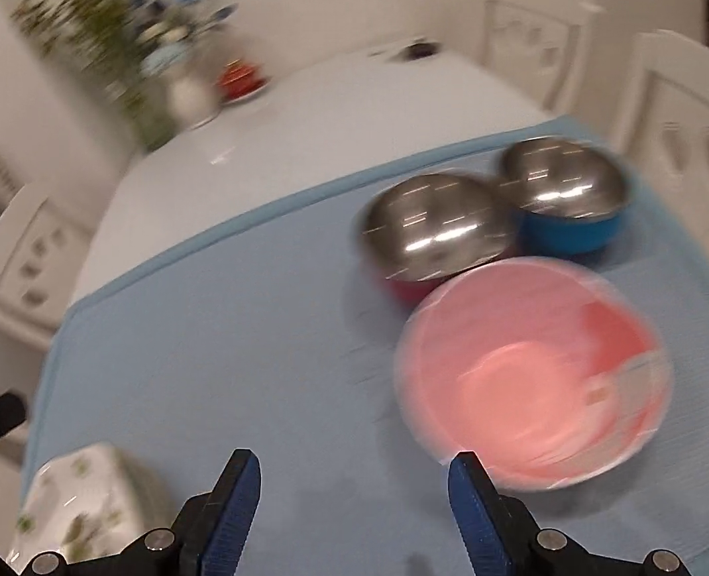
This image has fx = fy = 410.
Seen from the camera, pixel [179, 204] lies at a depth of 0.606m.
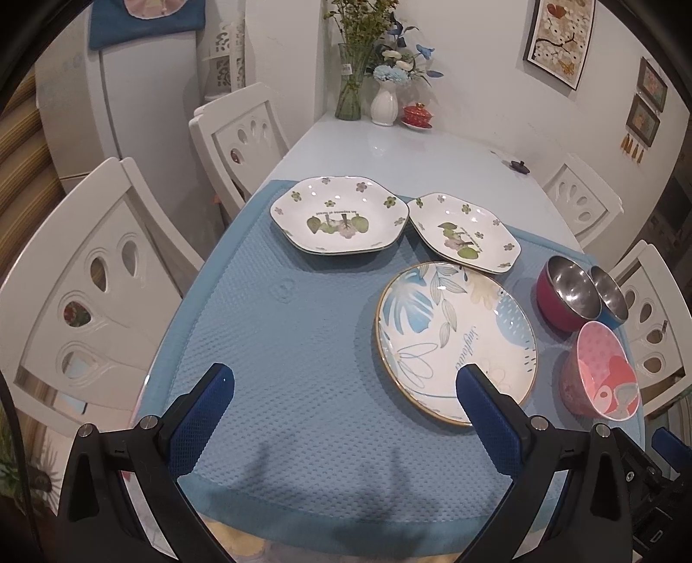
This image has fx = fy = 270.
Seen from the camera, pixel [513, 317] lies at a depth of 0.283m.
